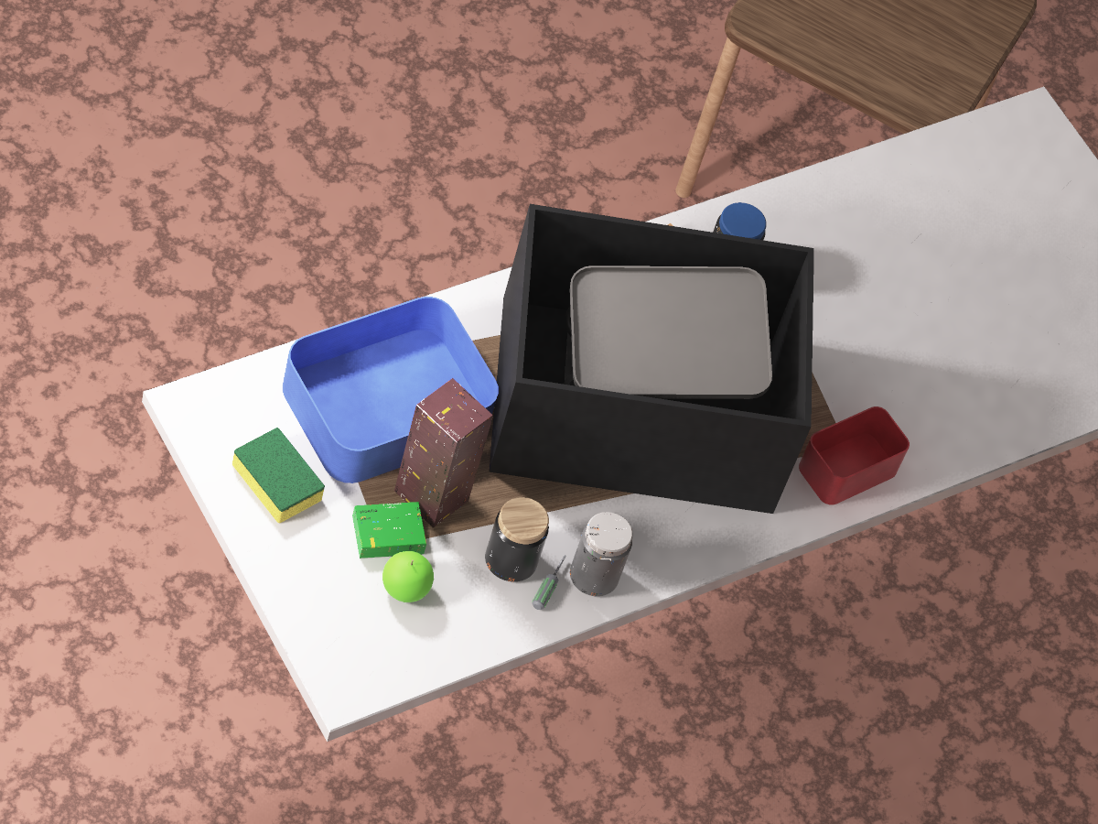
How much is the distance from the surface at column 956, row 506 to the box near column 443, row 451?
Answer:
5.2 ft
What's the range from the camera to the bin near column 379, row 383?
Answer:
15.1 ft
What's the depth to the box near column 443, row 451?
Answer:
14.2 ft
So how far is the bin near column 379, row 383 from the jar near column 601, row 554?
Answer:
1.4 ft
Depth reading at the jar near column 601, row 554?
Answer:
14.4 ft
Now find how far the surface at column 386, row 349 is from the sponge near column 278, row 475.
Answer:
0.9 ft
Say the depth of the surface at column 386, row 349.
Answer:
15.2 ft
